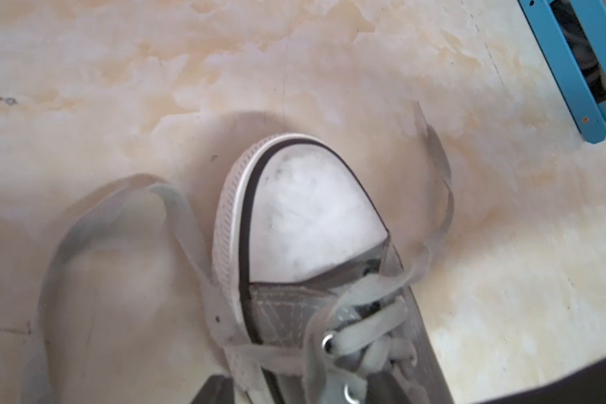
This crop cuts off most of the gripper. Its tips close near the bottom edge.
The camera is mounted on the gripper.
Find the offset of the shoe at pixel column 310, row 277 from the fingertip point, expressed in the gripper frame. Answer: 5mm to the right, 10mm up, 35mm forward.
